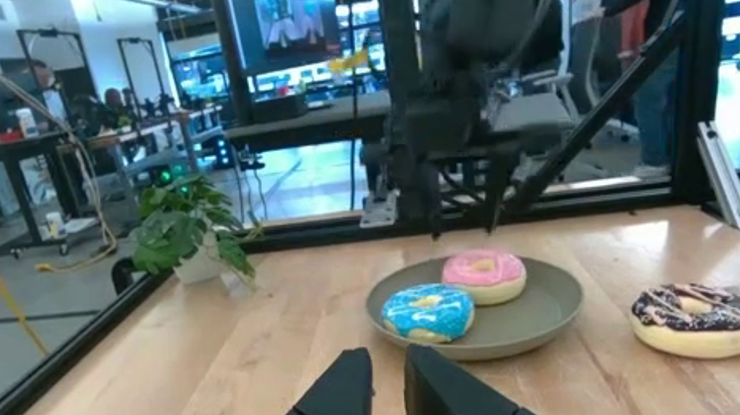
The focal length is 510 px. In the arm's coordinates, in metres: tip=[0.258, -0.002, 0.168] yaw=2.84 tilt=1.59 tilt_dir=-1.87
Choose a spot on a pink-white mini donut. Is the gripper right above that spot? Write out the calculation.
Pink-white mini donut: pixel (485, 271)
Spot straight below the gripper: below the image
Error right in the image ≈ 0.115 m
Error up in the image ≈ 0.367 m
Image right, in the arm's axes = (cos(yaw), sin(yaw)) = (cos(2.84), sin(2.84)) = (-0.955, 0.297)
Image up, in the arm's axes = (-sin(yaw), cos(yaw)) = (-0.297, -0.955)
Move = error right × image right + error up × image up = 0.115 × (-0.955, 0.297) + 0.367 × (-0.297, -0.955) = (-0.219, -0.316) m
New position = tip + move = (0.258, -0.002) + (-0.219, -0.316) = (0.039, -0.318) m
Length of the move = √((-0.219)² + (-0.316)²) = 0.384 m
Lined up (within 0.02 m)? 0.384 ≥ 0.02, so no
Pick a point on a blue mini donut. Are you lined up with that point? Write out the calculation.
Blue mini donut: pixel (430, 311)
Spot straight below the gripper: below the image
Error right in the image ≈ 0.052 m
Error up in the image ≈ 0.310 m
Image right, in the arm's axes = (cos(yaw), sin(yaw)) = (cos(2.84), sin(2.84)) = (-0.955, 0.297)
Image up, in the arm's axes = (-sin(yaw), cos(yaw)) = (-0.297, -0.955)
Move = error right × image right + error up × image up = 0.052 × (-0.955, 0.297) + 0.310 × (-0.297, -0.955) = (-0.142, -0.281) m
New position = tip + move = (0.258, -0.002) + (-0.142, -0.281) = (0.116, -0.283) m
Length of the move = √((-0.142)² + (-0.281)²) = 0.315 m
Lined up (within 0.02 m)? 0.315 ≥ 0.02, so no
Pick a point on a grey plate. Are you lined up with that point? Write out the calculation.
Grey plate: pixel (517, 325)
Spot straight below the gripper: below the image
Error right in the image ≈ 0.127 m
Error up in the image ≈ 0.313 m
Image right, in the arm's axes = (cos(yaw), sin(yaw)) = (cos(2.84), sin(2.84)) = (-0.955, 0.297)
Image up, in the arm's axes = (-sin(yaw), cos(yaw)) = (-0.297, -0.955)
Move = error right × image right + error up × image up = 0.127 × (-0.955, 0.297) + 0.313 × (-0.297, -0.955) = (-0.214, -0.261) m
New position = tip + move = (0.258, -0.002) + (-0.214, -0.261) = (0.044, -0.263) m
Length of the move = √((-0.214)² + (-0.261)²) = 0.338 m
Lined up (within 0.02 m)? 0.338 ≥ 0.02, so no
